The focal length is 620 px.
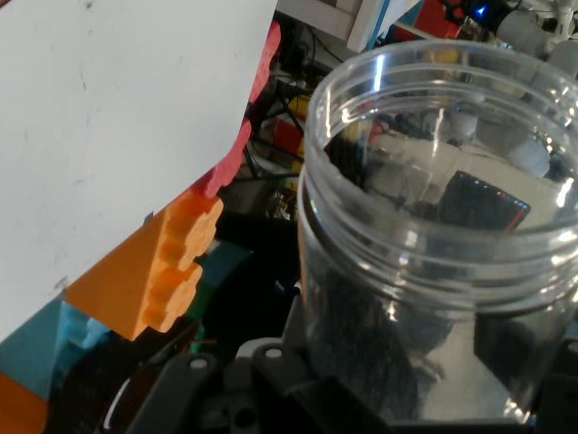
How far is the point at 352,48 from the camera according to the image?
115.5 centimetres

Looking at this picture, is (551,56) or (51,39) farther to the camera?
(551,56)

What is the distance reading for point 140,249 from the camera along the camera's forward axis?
0.895 metres

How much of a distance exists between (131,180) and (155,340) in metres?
0.752

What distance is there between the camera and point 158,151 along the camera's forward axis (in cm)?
53.0

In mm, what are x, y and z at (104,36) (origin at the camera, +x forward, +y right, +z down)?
(372, -111, -109)

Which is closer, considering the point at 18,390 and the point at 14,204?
the point at 14,204

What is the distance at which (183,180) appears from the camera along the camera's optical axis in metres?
0.622

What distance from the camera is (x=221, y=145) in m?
0.687

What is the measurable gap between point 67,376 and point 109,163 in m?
0.737

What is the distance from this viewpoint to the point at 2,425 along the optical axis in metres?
1.116

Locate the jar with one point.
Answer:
(445, 274)

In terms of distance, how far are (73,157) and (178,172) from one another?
7.81 inches

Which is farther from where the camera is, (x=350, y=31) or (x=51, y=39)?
(x=350, y=31)

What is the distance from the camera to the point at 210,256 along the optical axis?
1763 millimetres

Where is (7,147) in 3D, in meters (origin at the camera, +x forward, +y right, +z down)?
(0.335, -0.152, -0.038)

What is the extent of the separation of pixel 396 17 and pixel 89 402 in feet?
3.296

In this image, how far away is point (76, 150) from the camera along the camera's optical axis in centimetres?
40.2
